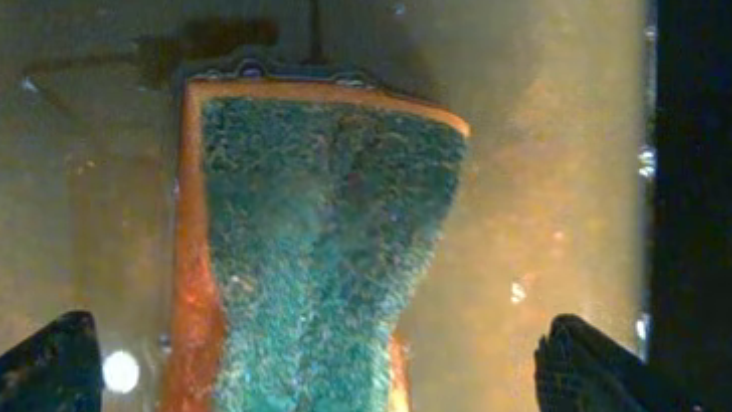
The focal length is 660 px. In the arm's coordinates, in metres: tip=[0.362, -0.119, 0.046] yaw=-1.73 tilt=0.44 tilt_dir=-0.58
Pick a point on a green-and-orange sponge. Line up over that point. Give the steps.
Green-and-orange sponge: at (316, 218)
Going straight down, the gripper lands at: (291, 298)
Error right in the image ≈ 0.005 m
Error up in the image ≈ 0.015 m
Image right, in the arm's axes = (cos(yaw), sin(yaw)) = (cos(-1.73), sin(-1.73)) = (-0.159, -0.987)
Image up, in the arm's axes = (-sin(yaw), cos(yaw)) = (0.987, -0.159)
Move = error right × image right + error up × image up = 0.005 × (-0.159, -0.987) + 0.015 × (0.987, -0.159) = (0.014, -0.007) m
New position = tip + move = (0.362, -0.119) + (0.014, -0.007) = (0.376, -0.126) m
Length of the move = √(0.014² + (-0.007)²) = 0.016 m
Lined up already (within 0.02 m)? 0.016 < 0.02, so yes
